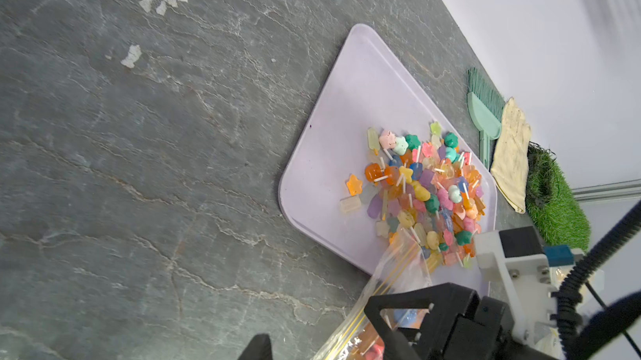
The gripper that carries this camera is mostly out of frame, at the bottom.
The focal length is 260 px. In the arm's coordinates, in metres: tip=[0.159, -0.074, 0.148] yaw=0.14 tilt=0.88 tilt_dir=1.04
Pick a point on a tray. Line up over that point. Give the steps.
Tray: pixel (349, 101)
Spot straight below the gripper: (214, 296)
Error right in the picture: about 0.139 m
Error up in the picture: about 0.195 m
Picture right, in the arm's axes = (cos(yaw), sin(yaw)) = (cos(0.14), sin(0.14)) = (0.990, 0.140)
Picture up, in the arm's axes = (-sin(yaw), cos(yaw)) = (-0.140, 0.990)
Move = error right * picture right + error up * picture up = 0.139 * (0.990, 0.140) + 0.195 * (-0.140, 0.990) = (0.110, 0.213) m
Target = tip + move = (0.159, -0.074) + (0.110, 0.213) = (0.269, 0.139) m
Length of the move = sqrt(0.110^2 + 0.213^2) = 0.240 m
Lined up already (within 0.02 m)? 0.240 >= 0.02, so no
